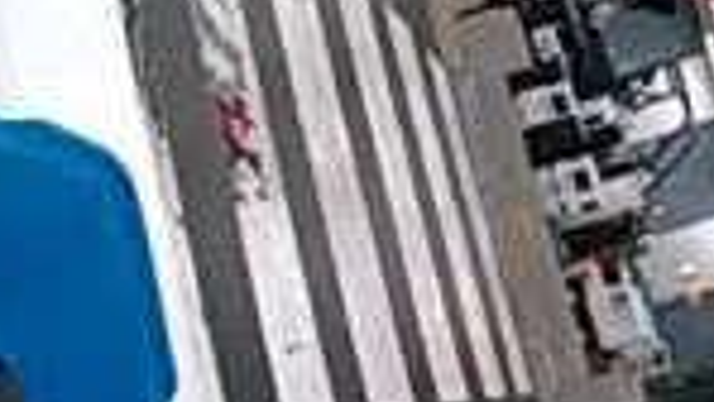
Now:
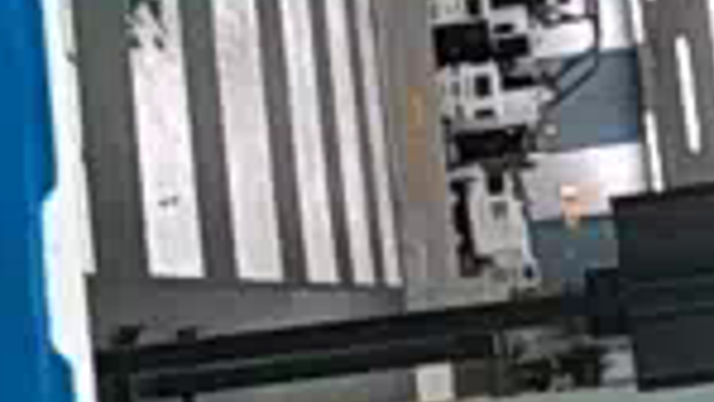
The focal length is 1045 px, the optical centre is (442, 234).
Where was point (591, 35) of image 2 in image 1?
[682, 111]
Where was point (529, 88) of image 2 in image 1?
[628, 174]
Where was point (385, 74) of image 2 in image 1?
[484, 184]
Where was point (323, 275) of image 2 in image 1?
[453, 394]
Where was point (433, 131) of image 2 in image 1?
[541, 233]
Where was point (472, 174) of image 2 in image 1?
[586, 269]
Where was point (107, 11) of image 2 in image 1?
[209, 170]
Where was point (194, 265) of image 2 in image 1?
out of view
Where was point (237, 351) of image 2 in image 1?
out of view
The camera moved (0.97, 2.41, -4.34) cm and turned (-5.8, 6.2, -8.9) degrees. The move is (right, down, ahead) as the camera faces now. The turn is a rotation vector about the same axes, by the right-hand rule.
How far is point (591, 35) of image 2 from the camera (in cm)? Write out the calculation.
Match in image 1: (682, 111)
Lens distortion: small
Without the rotation = (682, 111) rotated by (5.8, -6.2, 8.9) degrees = (593, 36)
Shift in x = 593 - 591 = 2 px, too small to triangulate
Estimated depth ≈ 793.2 cm
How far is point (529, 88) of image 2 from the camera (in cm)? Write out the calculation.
Match in image 1: (628, 174)
Lens distortion: small
Without the rotation = (628, 174) rotated by (5.8, -6.2, 8.9) degrees = (530, 90)
Shift in y = 90 - 88 = 2 px, too small to triangulate
Estimated depth ≈ 789.0 cm
